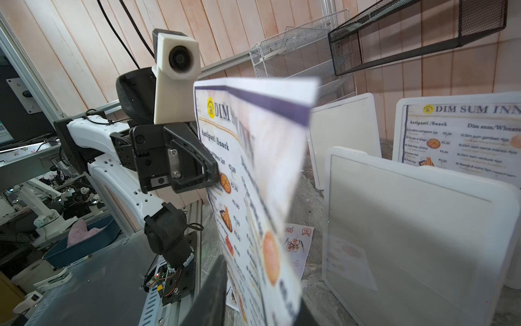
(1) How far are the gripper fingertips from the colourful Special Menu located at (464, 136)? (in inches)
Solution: 13.0 in
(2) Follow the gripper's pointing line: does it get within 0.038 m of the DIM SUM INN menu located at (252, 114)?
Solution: No
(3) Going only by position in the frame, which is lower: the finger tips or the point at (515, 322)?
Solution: The point at (515, 322)
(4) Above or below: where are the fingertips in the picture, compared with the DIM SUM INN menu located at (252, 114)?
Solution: Below
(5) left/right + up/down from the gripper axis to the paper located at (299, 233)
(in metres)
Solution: Right 0.112 m, down 0.243 m
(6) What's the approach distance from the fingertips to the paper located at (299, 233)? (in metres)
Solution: 0.247 m
